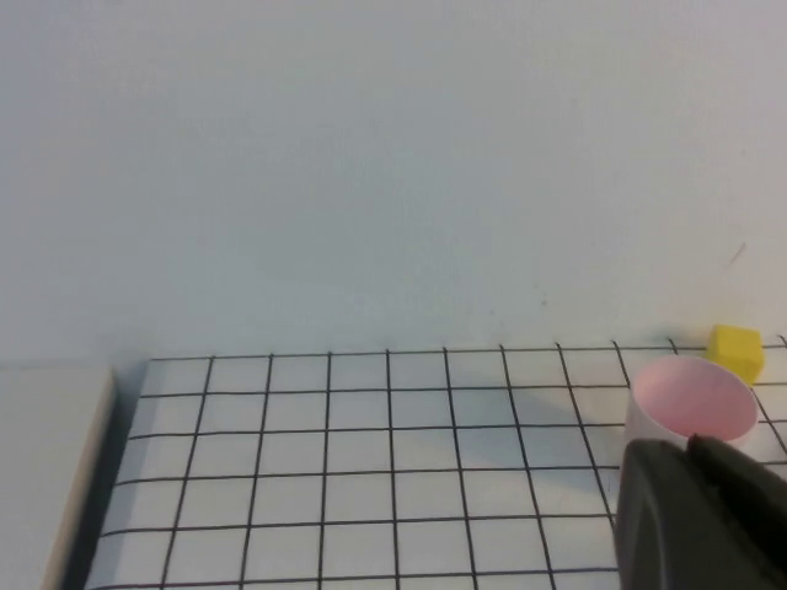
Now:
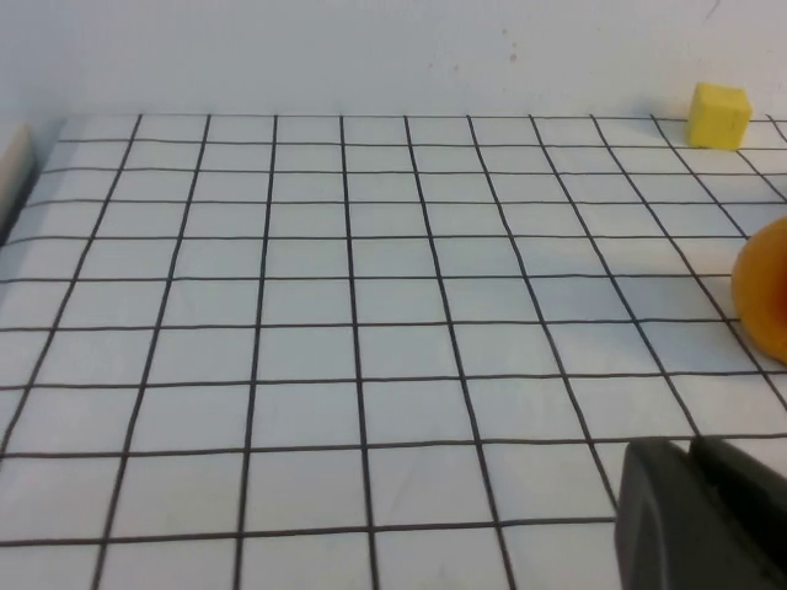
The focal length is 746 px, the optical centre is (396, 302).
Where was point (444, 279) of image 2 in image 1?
[483, 574]
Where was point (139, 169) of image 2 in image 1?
[213, 431]
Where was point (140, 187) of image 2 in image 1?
[215, 456]
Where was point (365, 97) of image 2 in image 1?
[409, 335]
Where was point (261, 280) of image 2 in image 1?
[323, 578]
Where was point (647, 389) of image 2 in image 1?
out of view
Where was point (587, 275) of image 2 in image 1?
[610, 568]
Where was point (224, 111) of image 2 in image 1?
[284, 352]
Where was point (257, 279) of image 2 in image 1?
[320, 577]
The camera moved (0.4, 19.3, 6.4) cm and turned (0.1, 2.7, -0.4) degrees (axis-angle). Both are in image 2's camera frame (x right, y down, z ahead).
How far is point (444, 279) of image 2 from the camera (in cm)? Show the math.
In image 1: (483, 574)
Lens distortion: small
With the camera's turn undone = (483, 574) rotated by (-0.1, -2.7, 0.4) degrees = (446, 575)
Disparity in y = 575 - 279 = 296 px
Pixels from centre = 575 - 302 = 273 px
Depth = (focal length × move down - pixels from centre × move ahead) / disparity = (746 × 19.3 - 273 × 6.4) / 296 = (14397.8 - 1747.2) / 296 = 12650.6 / 296 = 42.7 cm
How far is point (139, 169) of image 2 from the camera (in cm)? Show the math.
In image 1: (213, 431)
Lens distortion: small
With the camera's turn undone = (213, 431) rotated by (-0.1, -2.7, 0.4) degrees = (174, 433)
Disparity in y = 433 - 169 = 264 px
Pixels from centre = 433 - 302 = 131 px
Depth = (focal length × move down - pixels from centre × move ahead) / disparity = (746 × 19.3 - 131 × 6.4) / 264 = (14397.8 - 838.4) / 264 = 13559.4 / 264 = 51.4 cm
